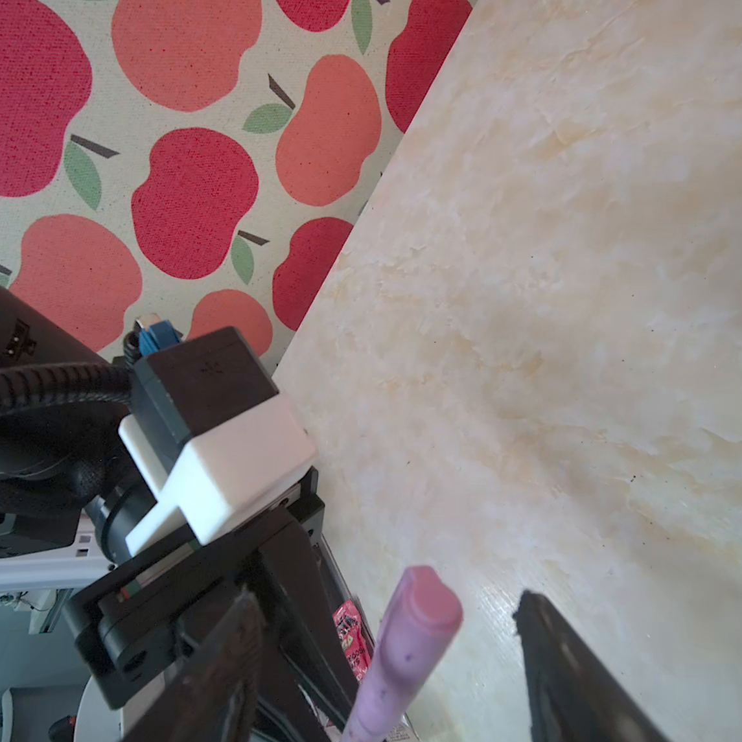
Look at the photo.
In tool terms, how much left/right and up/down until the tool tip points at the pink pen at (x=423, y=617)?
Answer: 8 mm to the right; 7 mm up
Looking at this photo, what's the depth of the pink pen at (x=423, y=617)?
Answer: 87 mm
